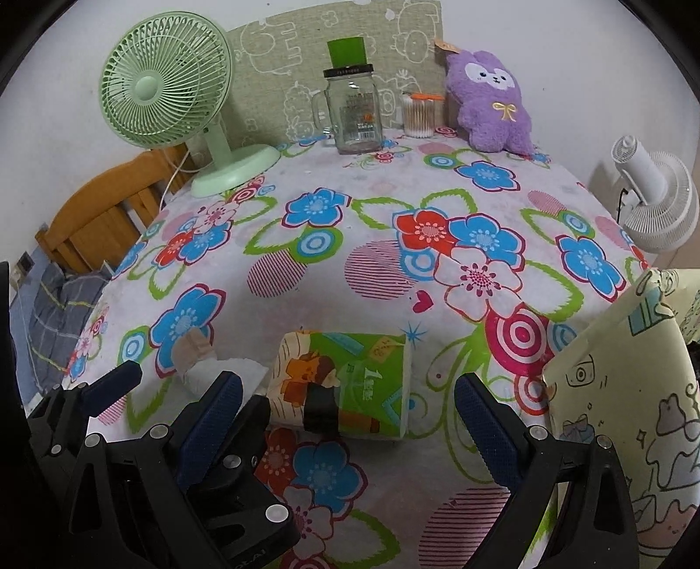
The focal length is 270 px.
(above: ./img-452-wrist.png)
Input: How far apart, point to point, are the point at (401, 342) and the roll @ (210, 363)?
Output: 4.6 inches.
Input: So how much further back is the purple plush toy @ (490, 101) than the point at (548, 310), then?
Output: 5.1 inches.
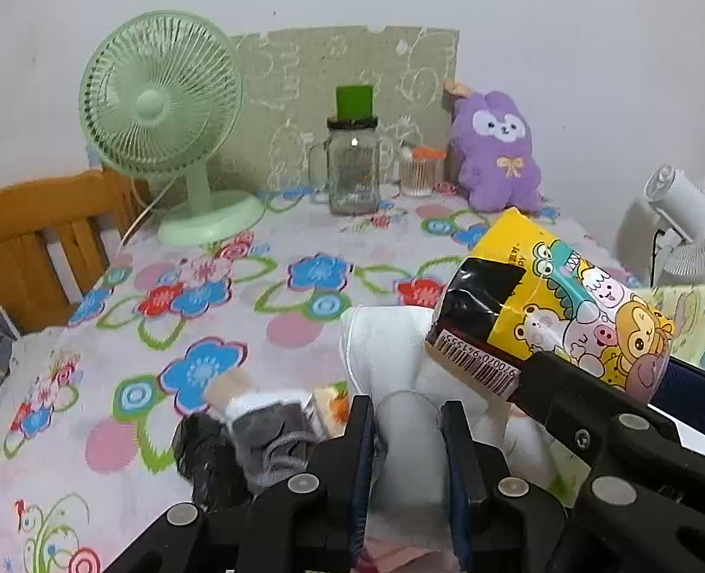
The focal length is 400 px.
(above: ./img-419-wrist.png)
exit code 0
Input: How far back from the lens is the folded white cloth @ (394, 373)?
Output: 4.7 inches.
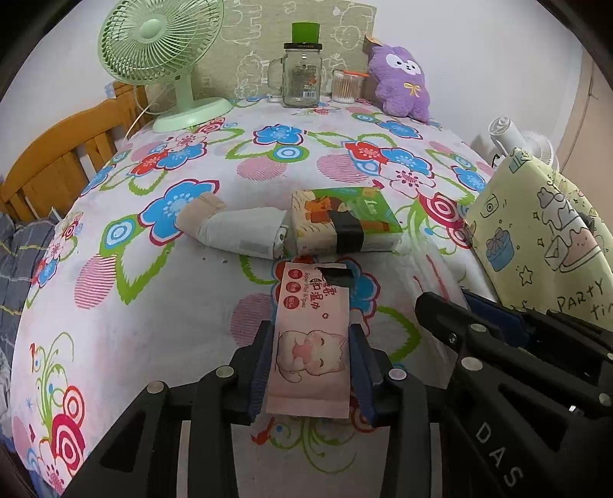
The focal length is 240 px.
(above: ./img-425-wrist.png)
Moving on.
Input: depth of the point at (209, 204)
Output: 6.4 inches.
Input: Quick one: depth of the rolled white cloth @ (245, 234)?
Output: 5.9 inches.
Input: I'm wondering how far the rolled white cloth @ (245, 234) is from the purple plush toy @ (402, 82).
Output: 19.2 inches.
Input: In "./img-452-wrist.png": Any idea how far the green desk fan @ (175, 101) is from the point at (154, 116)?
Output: 1.5 inches.
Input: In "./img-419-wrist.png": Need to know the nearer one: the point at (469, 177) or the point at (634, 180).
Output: The point at (469, 177).
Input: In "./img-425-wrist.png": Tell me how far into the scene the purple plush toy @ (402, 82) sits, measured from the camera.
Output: 14.1 inches.
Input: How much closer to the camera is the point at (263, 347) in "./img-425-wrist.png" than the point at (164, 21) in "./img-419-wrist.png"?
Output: 9.6 inches.
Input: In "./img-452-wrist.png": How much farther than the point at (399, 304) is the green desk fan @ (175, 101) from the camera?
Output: 1.4 inches.
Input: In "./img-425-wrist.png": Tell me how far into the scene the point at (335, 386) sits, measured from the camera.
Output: 4.1 inches.
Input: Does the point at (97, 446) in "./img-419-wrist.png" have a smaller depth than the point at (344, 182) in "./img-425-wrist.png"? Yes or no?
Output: No.
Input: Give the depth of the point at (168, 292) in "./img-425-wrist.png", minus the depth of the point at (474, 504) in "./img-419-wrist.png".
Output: 2.9 inches.
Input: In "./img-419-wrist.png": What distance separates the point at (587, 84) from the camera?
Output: 23.5 inches.
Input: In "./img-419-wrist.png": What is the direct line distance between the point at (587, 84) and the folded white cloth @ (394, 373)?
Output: 30.4 inches.
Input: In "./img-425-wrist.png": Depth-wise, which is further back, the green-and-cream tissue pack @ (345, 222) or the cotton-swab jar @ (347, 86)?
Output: The cotton-swab jar.
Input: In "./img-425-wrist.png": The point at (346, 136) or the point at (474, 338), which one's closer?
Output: The point at (474, 338).
